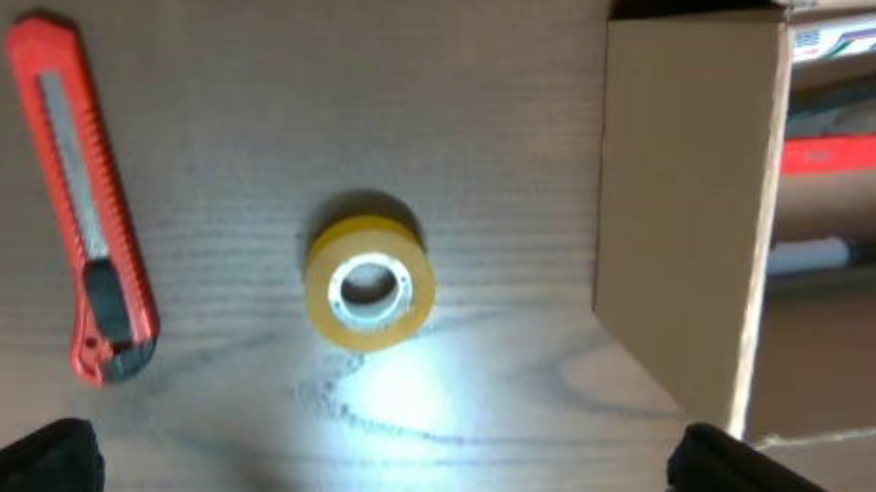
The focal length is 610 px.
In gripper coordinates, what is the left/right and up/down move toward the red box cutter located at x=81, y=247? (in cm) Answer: The gripper should go 11.8 centimetres left and 3.8 centimetres down.
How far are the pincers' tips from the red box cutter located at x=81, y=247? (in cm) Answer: Approximately 19.2 centimetres.
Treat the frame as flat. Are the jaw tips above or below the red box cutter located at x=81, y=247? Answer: The jaw tips appear below the red box cutter located at x=81, y=247 in the frame.
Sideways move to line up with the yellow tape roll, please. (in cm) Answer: That's 0.6 centimetres left.
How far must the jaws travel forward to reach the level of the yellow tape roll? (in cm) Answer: It's 16.3 centimetres.
